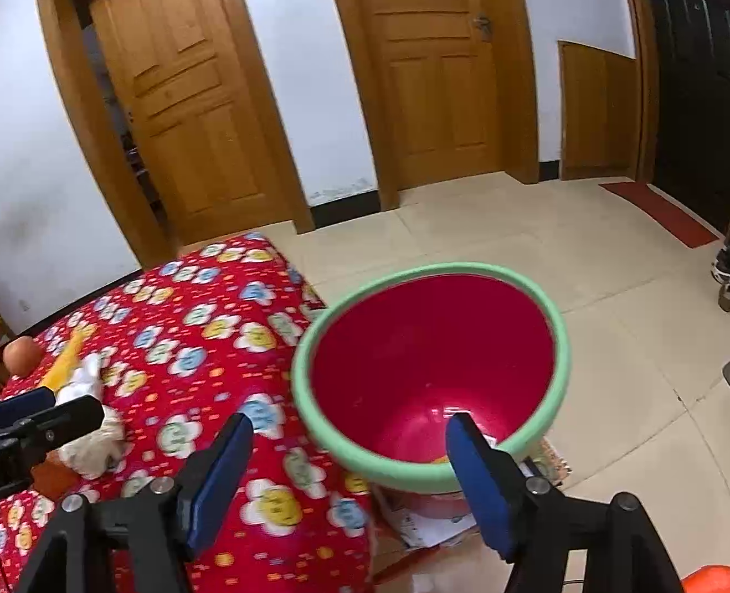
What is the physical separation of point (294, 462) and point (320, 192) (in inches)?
60.16

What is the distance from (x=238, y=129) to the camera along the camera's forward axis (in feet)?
4.931

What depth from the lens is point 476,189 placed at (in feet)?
5.782

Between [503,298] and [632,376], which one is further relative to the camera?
[632,376]

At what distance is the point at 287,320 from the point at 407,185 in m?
1.706

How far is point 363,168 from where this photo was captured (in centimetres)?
156.6

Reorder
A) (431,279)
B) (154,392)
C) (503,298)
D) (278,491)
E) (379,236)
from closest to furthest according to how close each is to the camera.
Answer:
1. (278,491)
2. (154,392)
3. (503,298)
4. (431,279)
5. (379,236)

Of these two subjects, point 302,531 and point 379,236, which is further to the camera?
point 379,236

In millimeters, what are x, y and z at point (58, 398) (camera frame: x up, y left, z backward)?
(-96, 314, -230)

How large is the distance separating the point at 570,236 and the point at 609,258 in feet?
0.703

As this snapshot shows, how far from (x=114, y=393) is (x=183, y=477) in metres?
0.293

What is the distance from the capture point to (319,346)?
1.074 ft

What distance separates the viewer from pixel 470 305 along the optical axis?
1.232ft

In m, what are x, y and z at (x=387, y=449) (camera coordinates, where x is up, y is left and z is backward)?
(-0.208, -0.033, -0.433)

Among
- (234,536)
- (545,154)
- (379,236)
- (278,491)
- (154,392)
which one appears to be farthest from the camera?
(545,154)

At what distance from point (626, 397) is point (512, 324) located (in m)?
0.694

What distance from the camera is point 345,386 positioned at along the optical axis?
377 mm

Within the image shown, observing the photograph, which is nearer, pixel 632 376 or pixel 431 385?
pixel 431 385

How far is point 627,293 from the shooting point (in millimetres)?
978

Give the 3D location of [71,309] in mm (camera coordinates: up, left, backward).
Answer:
(-28, 1852, -1564)

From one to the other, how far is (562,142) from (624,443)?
1725 mm

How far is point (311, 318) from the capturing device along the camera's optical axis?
1.258 ft

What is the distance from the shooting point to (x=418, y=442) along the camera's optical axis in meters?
0.437
